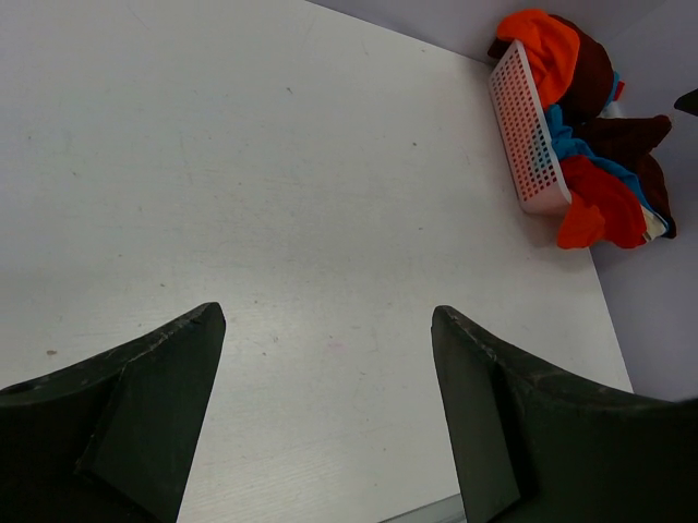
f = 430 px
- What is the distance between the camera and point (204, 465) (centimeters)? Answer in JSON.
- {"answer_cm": 38.7}
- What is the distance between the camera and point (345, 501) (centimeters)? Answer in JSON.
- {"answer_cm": 44.0}
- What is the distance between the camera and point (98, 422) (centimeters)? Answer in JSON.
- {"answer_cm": 7.6}
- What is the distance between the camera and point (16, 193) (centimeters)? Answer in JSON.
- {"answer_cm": 37.8}
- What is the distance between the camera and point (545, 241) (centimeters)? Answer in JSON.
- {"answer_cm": 74.3}
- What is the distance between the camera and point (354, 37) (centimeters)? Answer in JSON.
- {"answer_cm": 66.0}
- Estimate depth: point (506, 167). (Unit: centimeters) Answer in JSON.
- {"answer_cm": 75.2}
